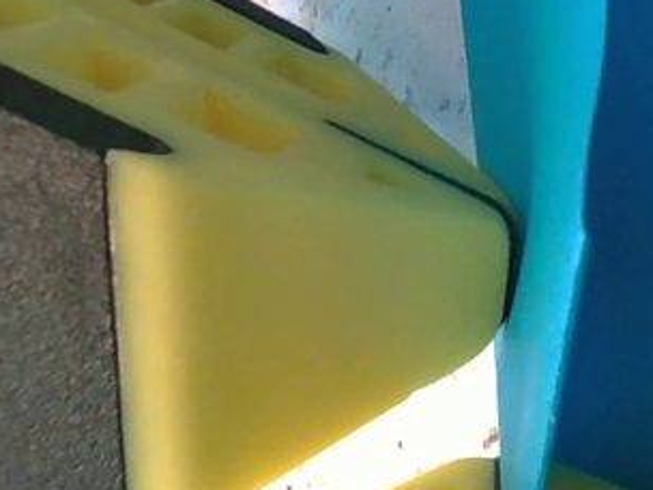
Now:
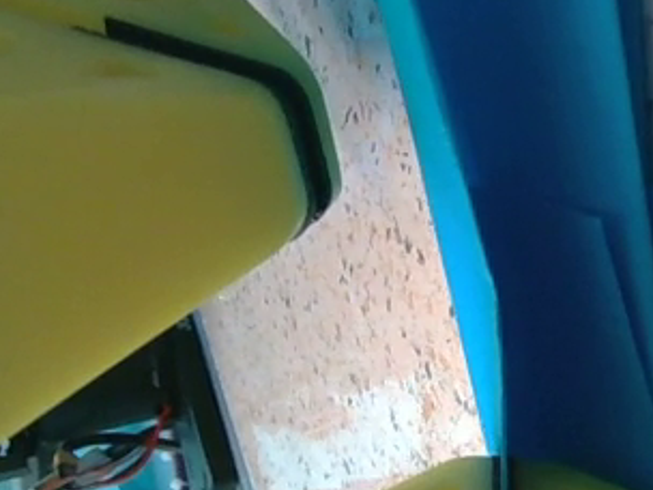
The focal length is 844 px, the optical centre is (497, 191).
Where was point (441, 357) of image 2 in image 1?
hidden
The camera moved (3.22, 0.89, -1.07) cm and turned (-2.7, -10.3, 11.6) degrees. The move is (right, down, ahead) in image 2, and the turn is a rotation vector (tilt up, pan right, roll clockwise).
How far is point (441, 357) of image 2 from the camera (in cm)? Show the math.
Match in image 1: hidden, so can't triangulate
Estimated depth: about 13.1 cm
